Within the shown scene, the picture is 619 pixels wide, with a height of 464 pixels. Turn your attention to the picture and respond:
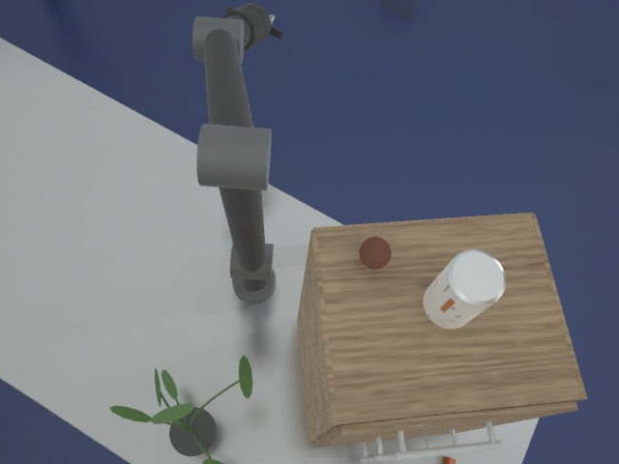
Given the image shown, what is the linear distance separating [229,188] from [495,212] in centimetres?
198.3

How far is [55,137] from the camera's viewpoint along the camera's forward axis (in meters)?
1.38

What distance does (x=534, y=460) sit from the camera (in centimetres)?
204.5

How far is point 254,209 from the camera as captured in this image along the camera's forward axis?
782 millimetres

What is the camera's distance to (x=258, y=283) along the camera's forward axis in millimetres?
1175

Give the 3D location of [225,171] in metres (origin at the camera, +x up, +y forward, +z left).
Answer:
(0.069, 0.641, 0.096)

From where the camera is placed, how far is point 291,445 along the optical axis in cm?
113.4

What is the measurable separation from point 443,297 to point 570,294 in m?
1.90

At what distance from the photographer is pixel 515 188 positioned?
8.165 ft

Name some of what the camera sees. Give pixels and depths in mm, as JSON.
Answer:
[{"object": "ball", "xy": [375, 252], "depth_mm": 714}, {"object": "can", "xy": [464, 289], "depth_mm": 616}]

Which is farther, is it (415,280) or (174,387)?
(174,387)

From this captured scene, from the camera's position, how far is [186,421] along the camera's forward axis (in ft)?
3.41

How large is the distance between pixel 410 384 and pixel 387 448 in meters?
0.52

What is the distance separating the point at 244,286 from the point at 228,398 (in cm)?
23.6

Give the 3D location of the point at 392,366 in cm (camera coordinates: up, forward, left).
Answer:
(-16.9, 70.0, -10.4)

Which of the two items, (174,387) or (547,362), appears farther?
(174,387)

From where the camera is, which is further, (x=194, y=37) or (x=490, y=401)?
(x=194, y=37)

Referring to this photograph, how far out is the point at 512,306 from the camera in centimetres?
74.0
